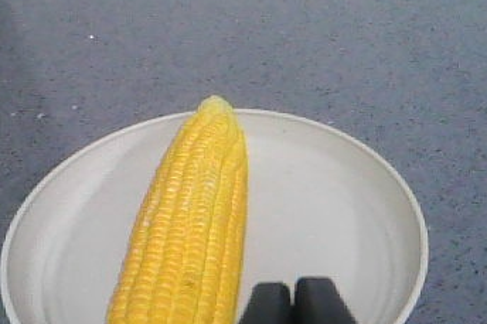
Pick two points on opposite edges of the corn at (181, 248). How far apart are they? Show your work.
Physical size ~ 5.0 cm
Opposite edges: (132, 233), (240, 266)
Apparent size = sqrt((240 - 132)**2 + (266 - 233)**2) = 113 px
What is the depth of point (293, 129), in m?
0.408
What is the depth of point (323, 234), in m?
0.363
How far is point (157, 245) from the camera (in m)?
0.288
